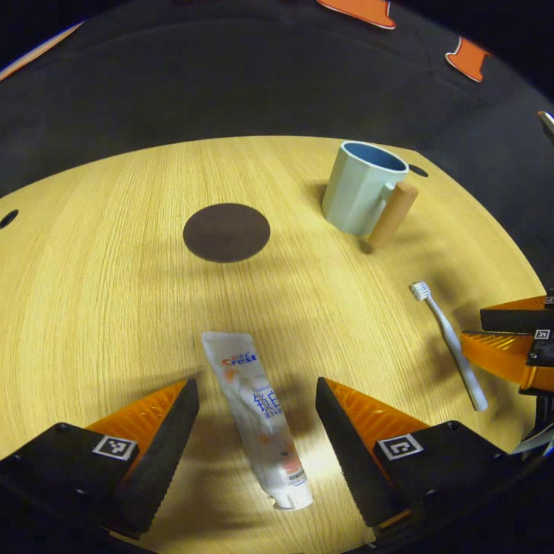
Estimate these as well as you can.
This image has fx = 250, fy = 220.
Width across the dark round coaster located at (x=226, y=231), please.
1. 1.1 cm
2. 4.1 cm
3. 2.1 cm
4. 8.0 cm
4

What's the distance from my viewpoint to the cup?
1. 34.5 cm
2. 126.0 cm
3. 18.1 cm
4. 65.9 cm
3

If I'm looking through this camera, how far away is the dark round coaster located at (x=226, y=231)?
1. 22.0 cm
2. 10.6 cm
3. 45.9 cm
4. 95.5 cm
1

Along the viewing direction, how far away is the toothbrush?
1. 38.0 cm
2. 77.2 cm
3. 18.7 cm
3

